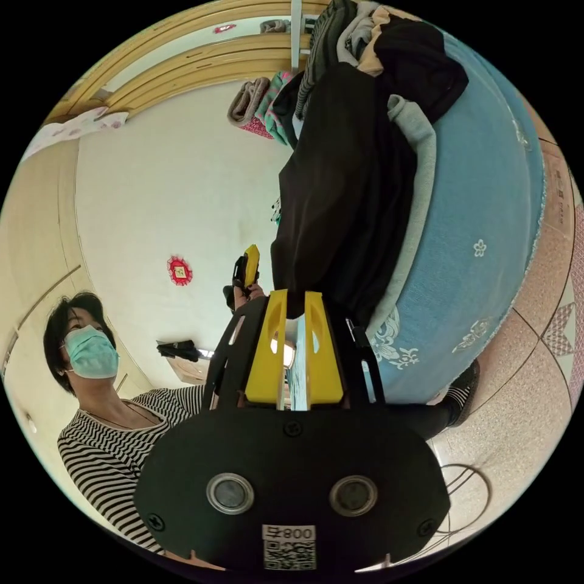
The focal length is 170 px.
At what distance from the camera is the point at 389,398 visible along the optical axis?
1.324 feet
